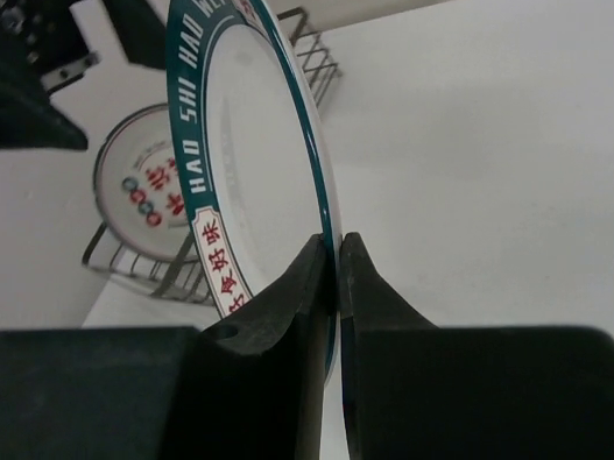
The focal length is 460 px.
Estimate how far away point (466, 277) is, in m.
0.383
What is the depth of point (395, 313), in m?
0.082
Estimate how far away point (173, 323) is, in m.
0.614
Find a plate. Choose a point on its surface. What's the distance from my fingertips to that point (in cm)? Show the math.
Where the fingertips would meet: at (337, 243), depth: about 14.9 cm
Plate: at (135, 174), depth: about 55.0 cm
Forward = object depth - fingertip depth = 55.0 - 14.9 = 40.1 cm
Right of the fingertips: about -25.7 cm
Down from the fingertips: about -3.1 cm
Total distance = sqrt(forward^2 + right^2 + down^2) = sqrt(40.1^2 + (-25.7)^2 + (-3.1)^2) = 47.7 cm
